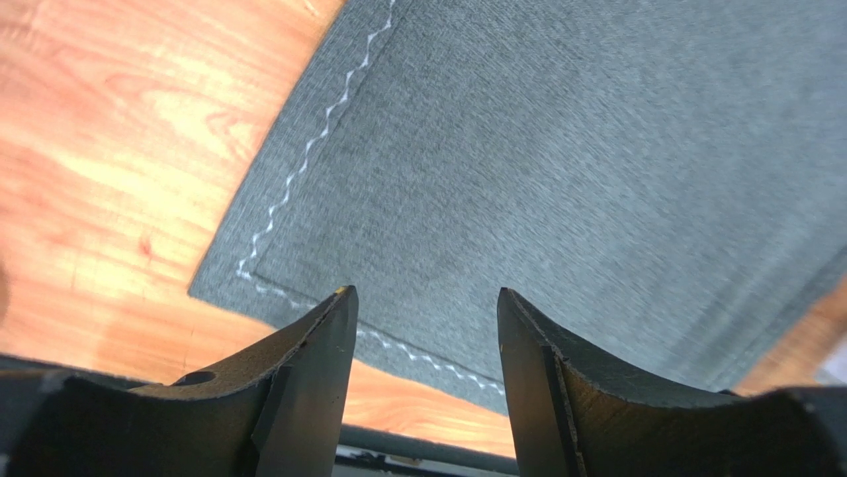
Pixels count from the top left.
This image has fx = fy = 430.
Along the tool axis, the cloth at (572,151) sits beyond the tool tip by 0.142 m.
The cloth lies to the gripper's right.
